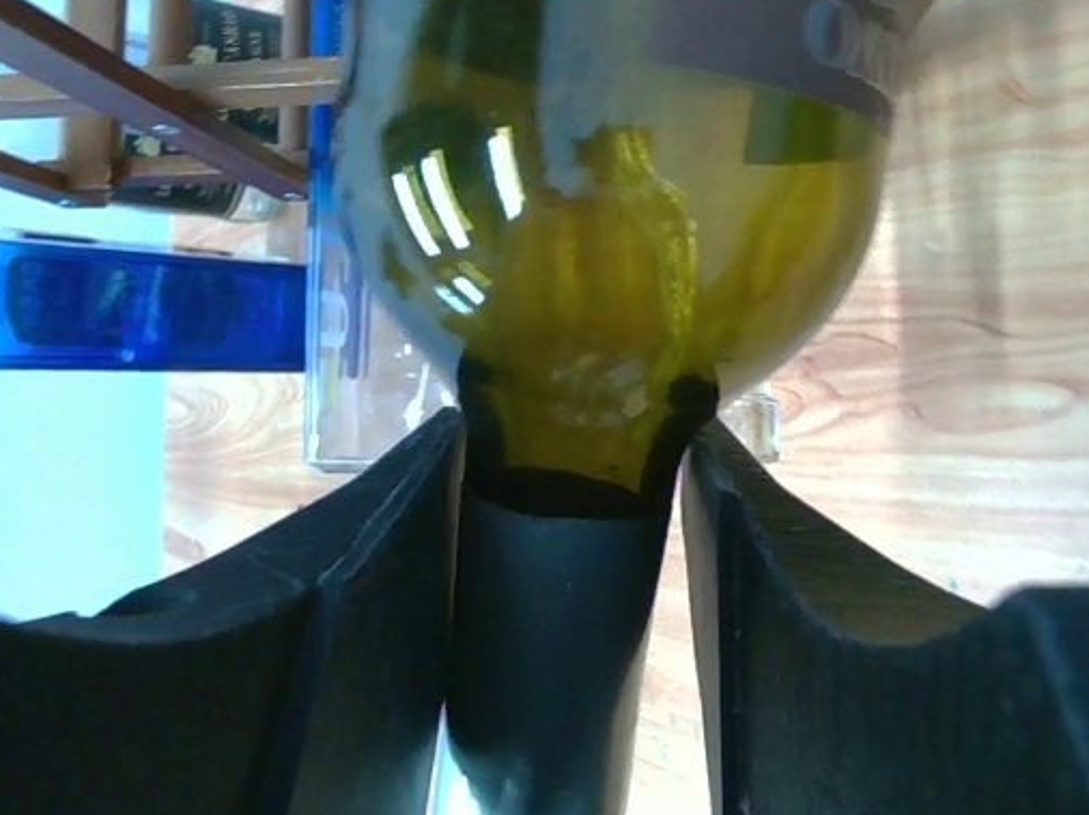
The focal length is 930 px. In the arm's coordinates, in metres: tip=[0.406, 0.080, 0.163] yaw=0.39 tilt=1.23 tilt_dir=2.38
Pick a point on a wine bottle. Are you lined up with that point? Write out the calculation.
Wine bottle: at (618, 104)
Where the gripper would land if it went straight down: (1005, 445)
Offset right in the picture ≈ 0.040 m, ignoring height (the point only appears left of the landing spot because of the viewpoint)
Offset up in the picture ≈ 0.035 m
Picture right, in the arm's axes = (cos(yaw), sin(yaw)) = (cos(0.39), sin(0.39)) = (0.925, 0.380)
Picture up, in the arm's axes = (-sin(yaw), cos(yaw)) = (-0.380, 0.925)
Move = offset right * picture right + offset up * picture up = 0.040 * (0.925, 0.380) + 0.035 * (-0.380, 0.925) = (0.024, 0.048) m
New position = tip + move = (0.406, 0.080) + (0.024, 0.048) = (0.430, 0.128) m
Distance to move = sqrt(0.024^2 + 0.048^2) = 0.054 m
Lined up (within 0.02 m)? 0.054 >= 0.02, so no
